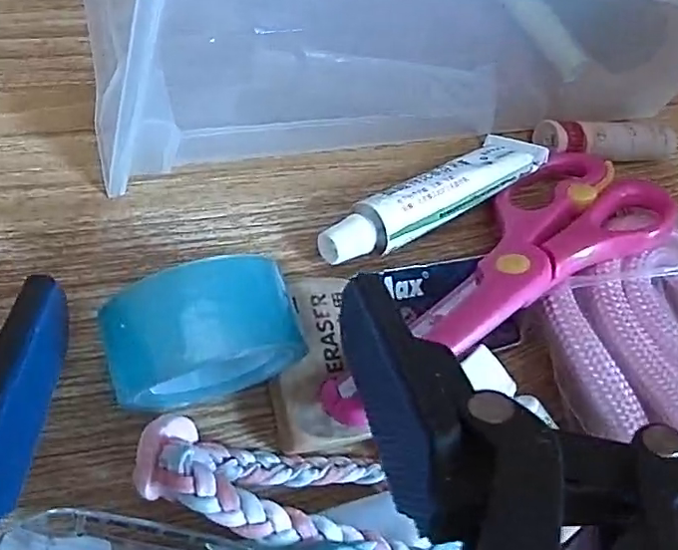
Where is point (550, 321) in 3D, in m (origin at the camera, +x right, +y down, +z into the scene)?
(0.056, 0.014, 0.155)

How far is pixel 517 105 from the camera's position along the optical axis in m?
0.194

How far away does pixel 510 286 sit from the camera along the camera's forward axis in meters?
0.149

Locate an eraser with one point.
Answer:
[322,338]

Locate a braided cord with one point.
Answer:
[257,477]

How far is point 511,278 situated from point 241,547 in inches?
3.52

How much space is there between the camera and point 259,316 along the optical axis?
0.109 m

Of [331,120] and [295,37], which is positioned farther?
[331,120]

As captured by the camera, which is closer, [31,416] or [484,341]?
[31,416]

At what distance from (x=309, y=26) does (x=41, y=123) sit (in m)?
0.080

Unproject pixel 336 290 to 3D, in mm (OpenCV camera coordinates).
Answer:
(-1, 4, 145)

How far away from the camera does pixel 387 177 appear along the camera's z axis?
0.183 m

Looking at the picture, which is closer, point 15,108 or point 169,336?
point 169,336

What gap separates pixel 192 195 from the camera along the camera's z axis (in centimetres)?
15.4

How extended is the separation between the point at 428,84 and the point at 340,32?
4.4cm

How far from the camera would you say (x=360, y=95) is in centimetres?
15.2

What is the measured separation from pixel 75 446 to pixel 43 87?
0.099 metres

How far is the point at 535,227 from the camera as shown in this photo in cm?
16.8

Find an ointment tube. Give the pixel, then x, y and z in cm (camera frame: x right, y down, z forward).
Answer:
(437, 193), at (2.7, -2.1, 16.7)

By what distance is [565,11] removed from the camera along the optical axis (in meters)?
0.147

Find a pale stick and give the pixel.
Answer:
(539,25)

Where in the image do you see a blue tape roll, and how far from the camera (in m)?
(197, 343), 0.103 m
